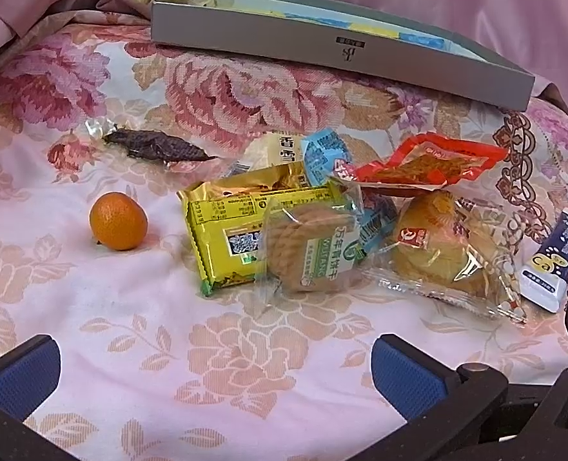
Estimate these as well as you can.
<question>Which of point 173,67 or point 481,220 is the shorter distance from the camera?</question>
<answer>point 481,220</answer>
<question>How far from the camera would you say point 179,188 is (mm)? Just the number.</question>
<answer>333</answer>
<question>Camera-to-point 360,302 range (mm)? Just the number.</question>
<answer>281</answer>
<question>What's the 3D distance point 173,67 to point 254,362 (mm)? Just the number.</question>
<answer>255</answer>
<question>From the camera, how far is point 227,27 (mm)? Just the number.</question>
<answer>365</answer>
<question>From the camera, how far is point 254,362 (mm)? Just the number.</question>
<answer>234</answer>
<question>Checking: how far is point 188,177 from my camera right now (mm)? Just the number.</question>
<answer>336</answer>
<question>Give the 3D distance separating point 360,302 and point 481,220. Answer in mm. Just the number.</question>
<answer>115</answer>
